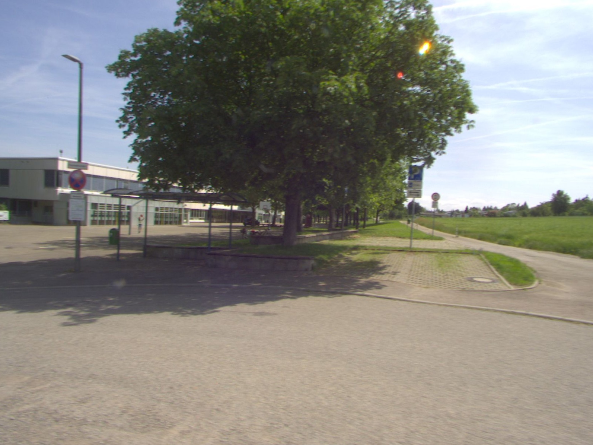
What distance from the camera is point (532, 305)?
678cm

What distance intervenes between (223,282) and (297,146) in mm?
3803

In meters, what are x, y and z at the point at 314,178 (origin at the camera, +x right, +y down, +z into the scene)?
(0.56, -1.26, 11.05)

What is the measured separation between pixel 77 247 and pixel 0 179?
43.2m

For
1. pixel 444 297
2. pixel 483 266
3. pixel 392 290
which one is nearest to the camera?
pixel 444 297

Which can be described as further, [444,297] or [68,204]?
[68,204]

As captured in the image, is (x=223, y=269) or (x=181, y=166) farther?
(x=223, y=269)

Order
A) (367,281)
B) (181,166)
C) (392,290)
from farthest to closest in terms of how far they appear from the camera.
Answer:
(181,166), (367,281), (392,290)

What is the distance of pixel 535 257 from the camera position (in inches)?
582

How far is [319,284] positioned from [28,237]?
22508mm

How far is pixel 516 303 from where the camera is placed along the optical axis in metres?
6.96

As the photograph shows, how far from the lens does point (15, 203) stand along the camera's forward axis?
162ft

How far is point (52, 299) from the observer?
25.2ft

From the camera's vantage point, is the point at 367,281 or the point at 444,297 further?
the point at 367,281

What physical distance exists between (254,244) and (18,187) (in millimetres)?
47287

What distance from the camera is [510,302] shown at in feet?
23.7

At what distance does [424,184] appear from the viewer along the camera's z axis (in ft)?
48.6

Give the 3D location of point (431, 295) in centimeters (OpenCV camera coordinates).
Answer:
(291, 152, 779)

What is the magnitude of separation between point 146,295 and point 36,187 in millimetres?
51604

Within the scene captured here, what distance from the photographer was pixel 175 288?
28.9 ft

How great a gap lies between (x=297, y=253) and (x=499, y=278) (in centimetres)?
605

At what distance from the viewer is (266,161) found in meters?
9.69

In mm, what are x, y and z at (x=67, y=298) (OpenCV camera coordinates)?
(-4849, 1545, 7821)
